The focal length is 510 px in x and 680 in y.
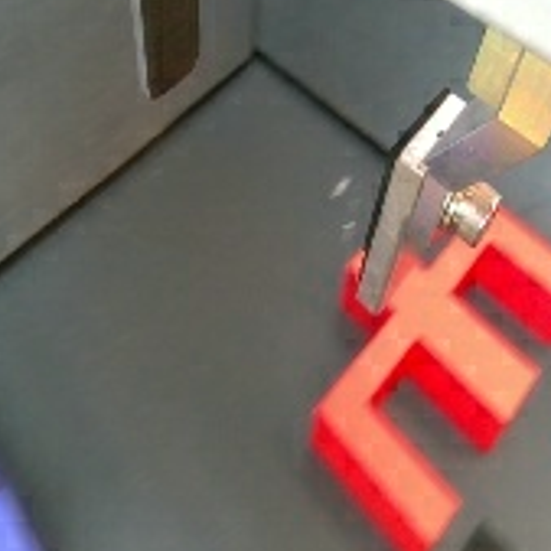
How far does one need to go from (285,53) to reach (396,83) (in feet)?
0.311

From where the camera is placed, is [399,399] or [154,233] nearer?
[399,399]

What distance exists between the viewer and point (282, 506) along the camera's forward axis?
10.20 inches

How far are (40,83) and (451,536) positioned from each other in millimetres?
312

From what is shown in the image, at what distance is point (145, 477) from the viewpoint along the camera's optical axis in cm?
26.1

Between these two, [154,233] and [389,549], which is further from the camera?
[154,233]

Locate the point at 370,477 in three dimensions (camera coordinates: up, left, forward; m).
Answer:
(-0.070, -0.043, 0.242)

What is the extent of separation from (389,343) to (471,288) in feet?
0.284

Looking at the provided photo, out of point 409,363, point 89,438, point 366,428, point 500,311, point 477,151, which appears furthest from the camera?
point 500,311

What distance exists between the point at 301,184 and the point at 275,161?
2.5 centimetres

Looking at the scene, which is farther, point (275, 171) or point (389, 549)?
point (275, 171)

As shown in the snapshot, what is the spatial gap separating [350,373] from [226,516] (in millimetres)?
82

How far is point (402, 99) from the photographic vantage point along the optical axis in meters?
0.370

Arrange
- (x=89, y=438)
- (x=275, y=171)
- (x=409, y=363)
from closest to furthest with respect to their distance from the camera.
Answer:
(x=89, y=438)
(x=409, y=363)
(x=275, y=171)

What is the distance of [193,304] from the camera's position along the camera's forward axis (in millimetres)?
312

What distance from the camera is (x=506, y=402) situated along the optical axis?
25.9 cm

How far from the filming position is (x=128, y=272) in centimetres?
32.1

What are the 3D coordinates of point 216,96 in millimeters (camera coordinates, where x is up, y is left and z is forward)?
(108, 47, 405)

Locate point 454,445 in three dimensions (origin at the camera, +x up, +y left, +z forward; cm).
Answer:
(-6.7, -9.5, 28.0)

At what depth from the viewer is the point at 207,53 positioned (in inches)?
15.46

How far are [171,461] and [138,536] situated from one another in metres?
0.032

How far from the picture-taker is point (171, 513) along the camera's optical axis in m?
0.254

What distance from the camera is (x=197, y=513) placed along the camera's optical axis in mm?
254
